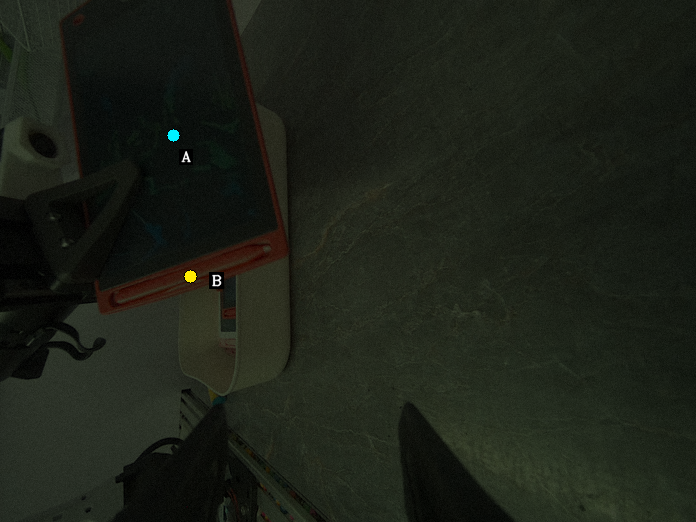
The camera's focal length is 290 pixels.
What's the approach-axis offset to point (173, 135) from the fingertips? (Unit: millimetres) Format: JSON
{"estimate_mm": 128}

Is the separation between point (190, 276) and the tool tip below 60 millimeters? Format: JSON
{"estimate": false}

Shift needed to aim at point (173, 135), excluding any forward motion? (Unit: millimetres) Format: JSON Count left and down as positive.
{"left_mm": 87, "down_mm": -68}

